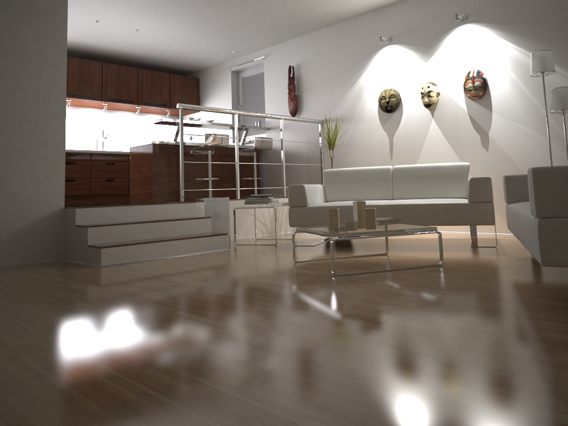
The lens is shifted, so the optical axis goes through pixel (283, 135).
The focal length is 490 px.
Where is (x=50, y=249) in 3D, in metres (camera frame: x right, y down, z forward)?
(-1.99, 0.98, 4.13)

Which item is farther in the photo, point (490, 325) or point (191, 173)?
point (191, 173)

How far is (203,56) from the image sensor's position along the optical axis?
26.5 feet

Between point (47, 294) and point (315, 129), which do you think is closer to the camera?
point (47, 294)

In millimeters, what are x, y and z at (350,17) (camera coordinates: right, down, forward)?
(887, -1576, 6499)

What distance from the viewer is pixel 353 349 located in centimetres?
158

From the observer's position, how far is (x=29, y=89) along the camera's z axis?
415cm

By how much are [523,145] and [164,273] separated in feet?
12.1

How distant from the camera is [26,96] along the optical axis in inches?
163

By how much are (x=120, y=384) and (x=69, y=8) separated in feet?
17.9

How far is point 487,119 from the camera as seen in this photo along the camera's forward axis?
515 centimetres

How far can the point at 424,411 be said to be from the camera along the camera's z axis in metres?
1.12

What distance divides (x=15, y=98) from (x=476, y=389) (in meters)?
4.06

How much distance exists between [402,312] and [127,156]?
260 inches

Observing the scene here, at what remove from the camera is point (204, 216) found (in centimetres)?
478

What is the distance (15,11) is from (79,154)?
3564 millimetres

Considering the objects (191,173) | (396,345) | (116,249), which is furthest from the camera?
(191,173)

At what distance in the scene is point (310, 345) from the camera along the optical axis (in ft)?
5.35

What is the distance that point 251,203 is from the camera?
4.97m

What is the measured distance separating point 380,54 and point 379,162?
1375mm

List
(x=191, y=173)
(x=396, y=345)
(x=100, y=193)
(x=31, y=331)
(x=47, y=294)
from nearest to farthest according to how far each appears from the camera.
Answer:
1. (x=396, y=345)
2. (x=31, y=331)
3. (x=47, y=294)
4. (x=191, y=173)
5. (x=100, y=193)

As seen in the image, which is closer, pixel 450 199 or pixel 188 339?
pixel 188 339

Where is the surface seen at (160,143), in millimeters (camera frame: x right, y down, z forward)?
(-1726, 121, 6791)
